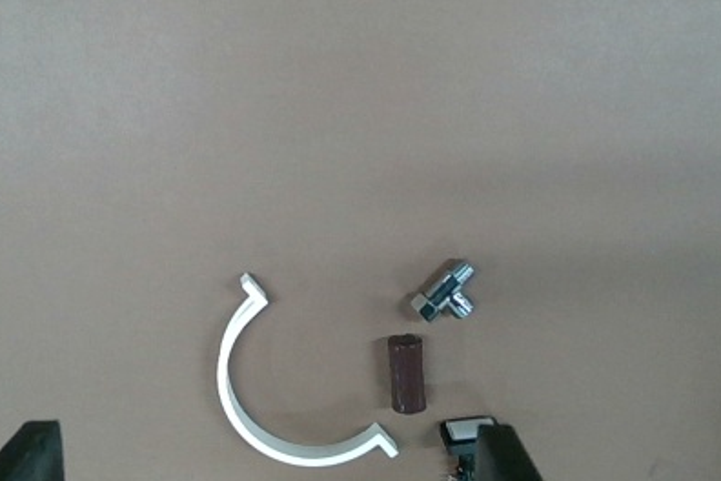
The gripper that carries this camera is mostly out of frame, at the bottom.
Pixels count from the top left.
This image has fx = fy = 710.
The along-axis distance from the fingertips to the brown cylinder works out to 0.413 m.
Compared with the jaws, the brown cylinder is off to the right.
